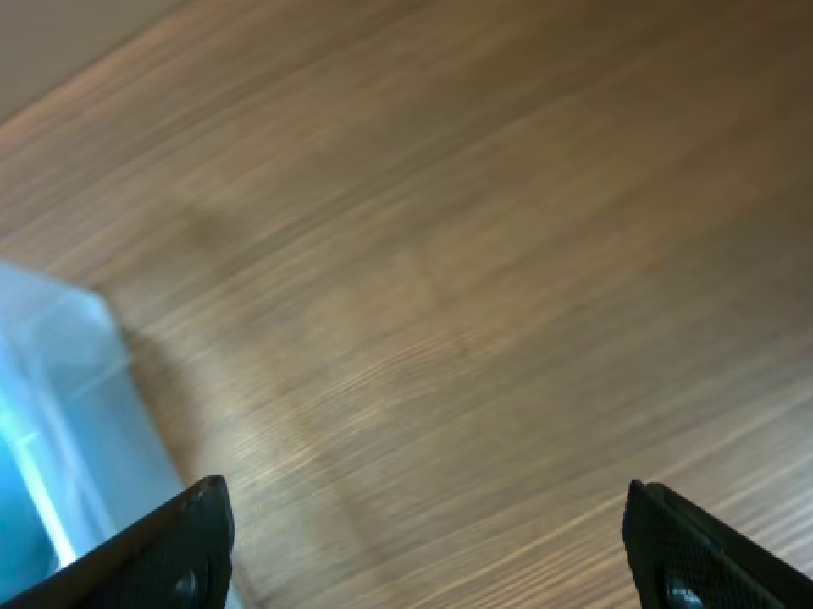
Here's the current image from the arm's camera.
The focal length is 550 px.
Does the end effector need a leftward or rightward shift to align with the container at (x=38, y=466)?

left

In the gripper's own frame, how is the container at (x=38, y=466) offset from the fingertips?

left 8.1 inches, then down 4.7 inches, then forward 5.6 inches

